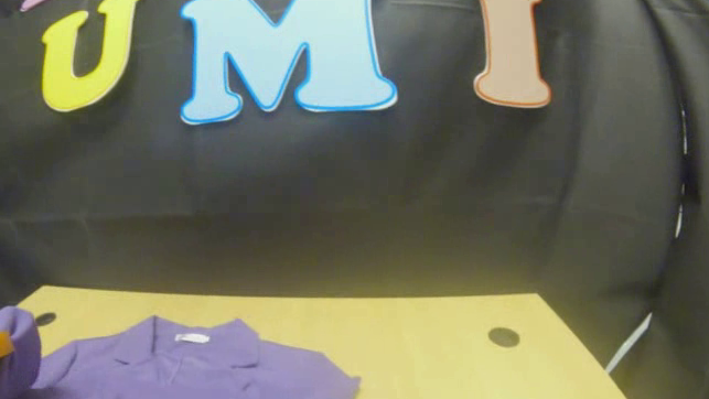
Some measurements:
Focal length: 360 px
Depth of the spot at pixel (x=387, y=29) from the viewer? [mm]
493 mm.
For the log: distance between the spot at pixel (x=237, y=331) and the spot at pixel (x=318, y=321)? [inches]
5.0 in.
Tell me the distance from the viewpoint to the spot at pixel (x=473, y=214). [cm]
57.1 cm.
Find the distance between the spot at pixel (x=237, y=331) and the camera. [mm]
463 mm.
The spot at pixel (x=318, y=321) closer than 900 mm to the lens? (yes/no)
Yes.
